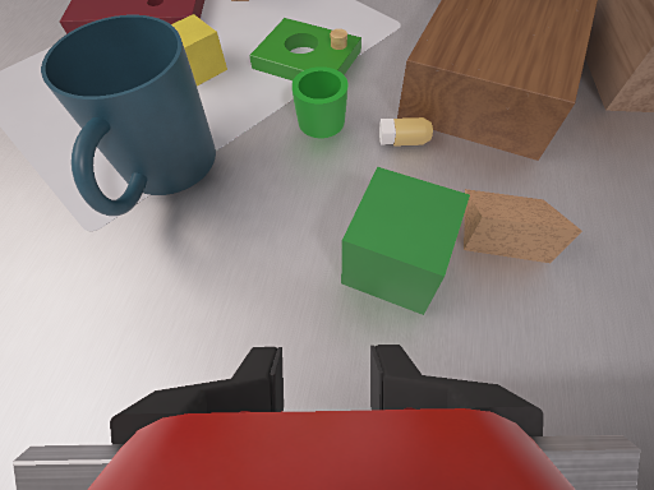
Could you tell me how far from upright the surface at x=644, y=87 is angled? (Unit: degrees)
0
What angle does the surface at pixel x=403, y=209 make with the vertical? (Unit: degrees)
90
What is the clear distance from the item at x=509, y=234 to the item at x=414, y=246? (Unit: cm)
1.1
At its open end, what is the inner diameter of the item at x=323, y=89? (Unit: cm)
3.1
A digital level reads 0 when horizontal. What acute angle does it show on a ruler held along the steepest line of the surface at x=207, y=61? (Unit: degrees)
90
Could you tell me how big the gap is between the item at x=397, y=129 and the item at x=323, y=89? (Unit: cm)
2.8
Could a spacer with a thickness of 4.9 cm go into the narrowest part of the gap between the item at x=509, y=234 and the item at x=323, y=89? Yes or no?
Yes.
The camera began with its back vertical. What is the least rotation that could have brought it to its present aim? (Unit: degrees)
60
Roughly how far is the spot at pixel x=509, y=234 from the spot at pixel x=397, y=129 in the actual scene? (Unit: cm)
11.0
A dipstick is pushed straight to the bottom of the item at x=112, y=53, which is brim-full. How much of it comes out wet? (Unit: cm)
7.7
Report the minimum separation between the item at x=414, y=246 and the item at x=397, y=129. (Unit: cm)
6.5
